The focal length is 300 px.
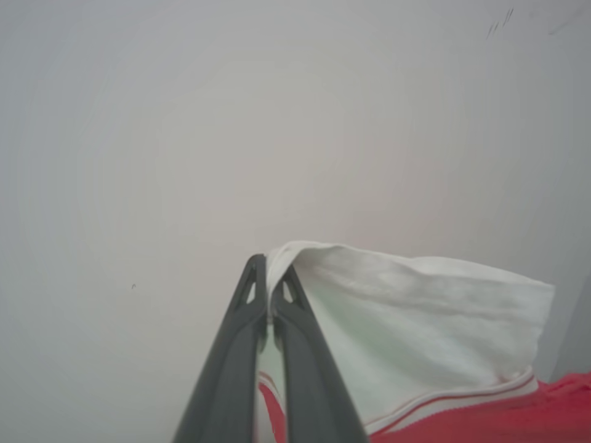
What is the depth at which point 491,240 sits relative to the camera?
53.2 centimetres

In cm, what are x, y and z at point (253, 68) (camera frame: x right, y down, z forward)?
(-5.5, -20.1, 39.9)

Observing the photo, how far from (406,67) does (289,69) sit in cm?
17.0

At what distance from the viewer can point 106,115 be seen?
1.204 feet

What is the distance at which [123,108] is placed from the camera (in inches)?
14.59

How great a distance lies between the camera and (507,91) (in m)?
0.48

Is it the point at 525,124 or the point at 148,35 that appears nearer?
the point at 148,35

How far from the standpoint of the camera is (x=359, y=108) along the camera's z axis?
1.446 feet

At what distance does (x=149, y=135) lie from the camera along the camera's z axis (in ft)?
1.26

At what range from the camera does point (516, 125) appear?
490 mm

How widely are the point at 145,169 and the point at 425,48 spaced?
425 millimetres

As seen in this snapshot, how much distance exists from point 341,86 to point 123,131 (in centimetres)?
29.8

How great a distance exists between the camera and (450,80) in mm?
460

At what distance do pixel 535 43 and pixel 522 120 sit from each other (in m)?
0.11

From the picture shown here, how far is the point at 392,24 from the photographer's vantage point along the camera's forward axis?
432mm

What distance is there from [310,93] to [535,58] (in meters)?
0.36

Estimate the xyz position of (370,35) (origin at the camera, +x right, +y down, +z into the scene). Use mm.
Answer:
(104, -257, 428)

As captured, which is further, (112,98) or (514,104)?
(514,104)

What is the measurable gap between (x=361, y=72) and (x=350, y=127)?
74mm

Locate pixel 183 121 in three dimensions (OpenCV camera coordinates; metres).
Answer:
(-0.147, -0.131, 0.390)
